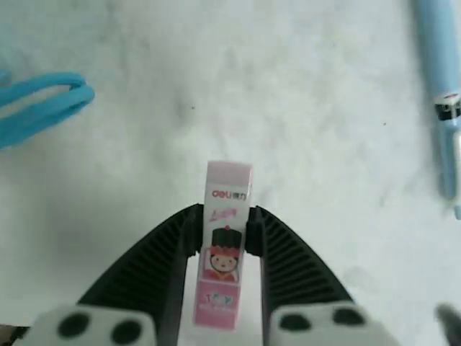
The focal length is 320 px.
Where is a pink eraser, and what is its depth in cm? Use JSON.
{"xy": [228, 189], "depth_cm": 13.2}
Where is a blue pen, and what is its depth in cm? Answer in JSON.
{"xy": [440, 72], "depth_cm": 15.6}
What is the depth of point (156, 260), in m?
0.102
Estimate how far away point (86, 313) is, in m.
0.075
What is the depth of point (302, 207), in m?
0.194
